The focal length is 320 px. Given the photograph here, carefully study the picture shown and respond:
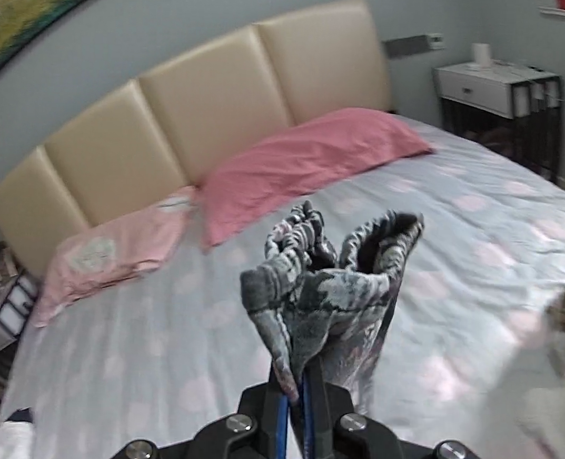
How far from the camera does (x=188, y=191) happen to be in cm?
116.7

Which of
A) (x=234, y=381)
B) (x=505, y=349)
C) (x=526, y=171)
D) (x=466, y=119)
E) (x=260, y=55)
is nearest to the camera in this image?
(x=505, y=349)

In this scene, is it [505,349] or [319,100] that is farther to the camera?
[319,100]

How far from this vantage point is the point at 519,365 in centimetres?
31.7

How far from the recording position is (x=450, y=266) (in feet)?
1.668

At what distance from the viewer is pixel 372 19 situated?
1.067 metres

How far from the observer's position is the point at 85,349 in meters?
0.699

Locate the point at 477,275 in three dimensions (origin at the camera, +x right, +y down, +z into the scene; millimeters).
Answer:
(327, 67, 469)

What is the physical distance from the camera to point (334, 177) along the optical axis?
892 mm

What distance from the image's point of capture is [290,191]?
2.943ft

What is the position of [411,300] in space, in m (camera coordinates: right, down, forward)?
(0.209, 0.112, 0.485)

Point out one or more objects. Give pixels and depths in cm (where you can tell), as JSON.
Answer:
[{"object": "beige headboard", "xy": [194, 118], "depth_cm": 109.8}, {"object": "floral trousers", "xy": [327, 277]}]

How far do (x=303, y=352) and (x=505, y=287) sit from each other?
1.580 feet

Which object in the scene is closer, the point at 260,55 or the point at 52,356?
the point at 52,356

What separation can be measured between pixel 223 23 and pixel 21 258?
129.0cm

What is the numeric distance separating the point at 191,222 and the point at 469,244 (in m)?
0.816

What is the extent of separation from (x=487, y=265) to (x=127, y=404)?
719mm

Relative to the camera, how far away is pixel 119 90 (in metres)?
0.986
